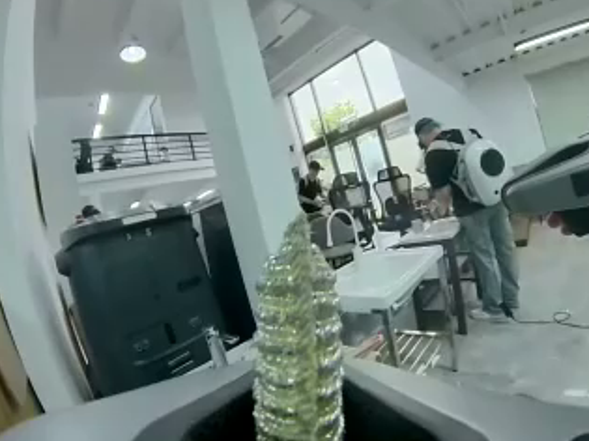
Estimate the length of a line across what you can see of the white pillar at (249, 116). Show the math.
Physical size ≈ 30.5 cm
Endpoints: (209, 127), (277, 110)
Size in the image = √((277 - 209)² + (127 - 110)²) = 70 px
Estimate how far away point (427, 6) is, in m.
2.552
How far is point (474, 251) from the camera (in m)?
1.947
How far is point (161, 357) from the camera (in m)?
1.002
